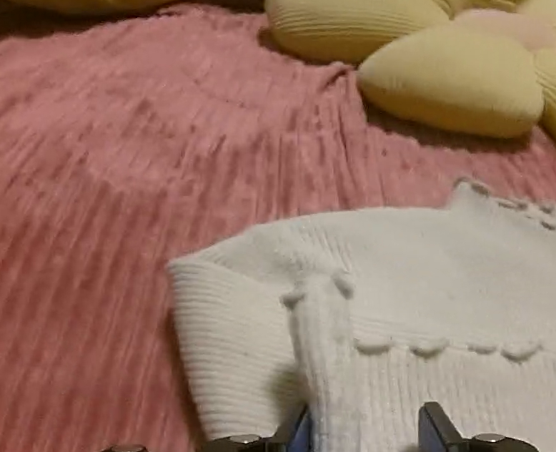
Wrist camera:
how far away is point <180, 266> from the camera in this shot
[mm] 226 mm.
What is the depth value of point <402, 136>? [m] 0.389 m.
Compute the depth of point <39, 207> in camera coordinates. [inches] 11.9 in.
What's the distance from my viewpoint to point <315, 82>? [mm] 443 mm.
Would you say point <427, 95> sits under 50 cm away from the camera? Yes.
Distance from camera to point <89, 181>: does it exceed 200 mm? Yes.
